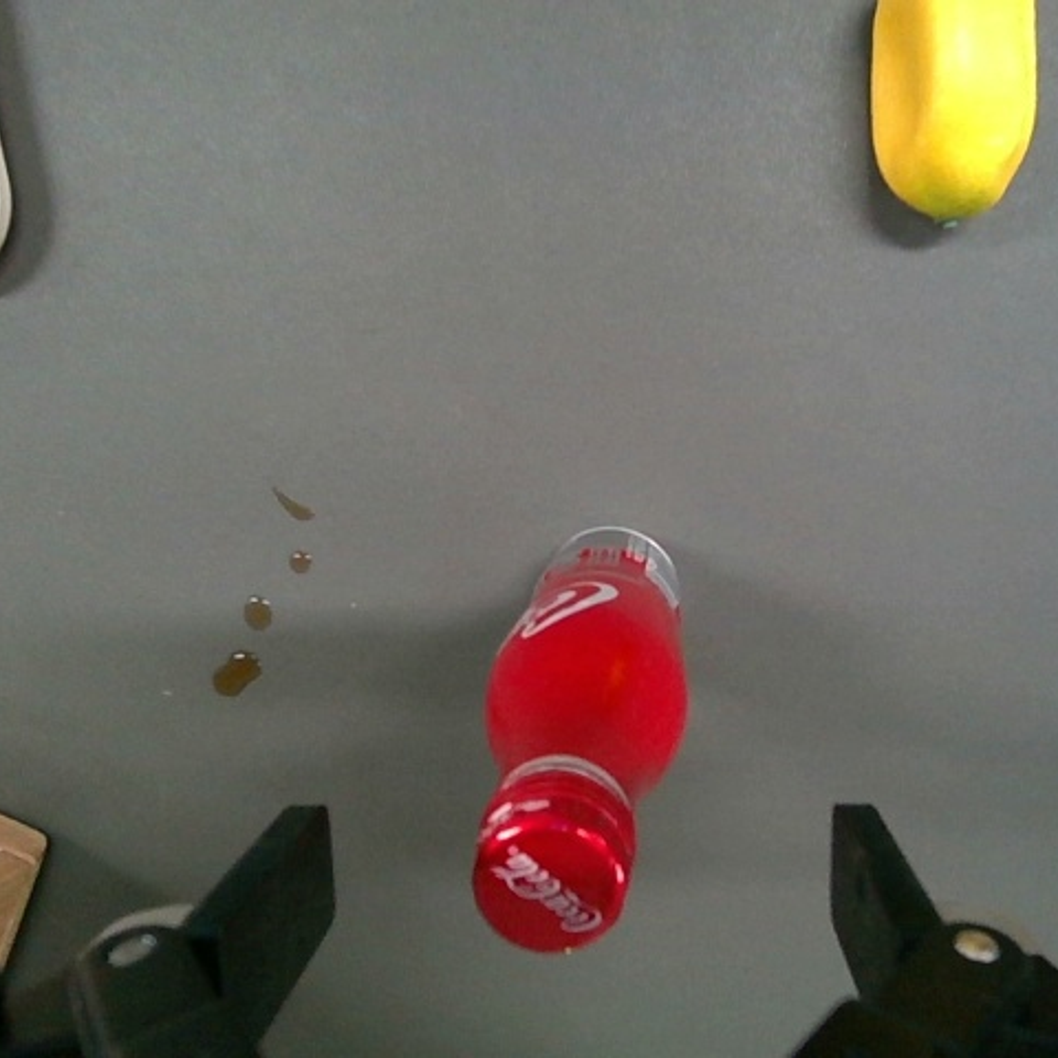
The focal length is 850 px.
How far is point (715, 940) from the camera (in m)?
0.351
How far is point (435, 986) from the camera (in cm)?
35.9
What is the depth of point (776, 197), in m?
0.294
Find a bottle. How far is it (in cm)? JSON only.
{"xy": [587, 693], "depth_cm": 18.1}
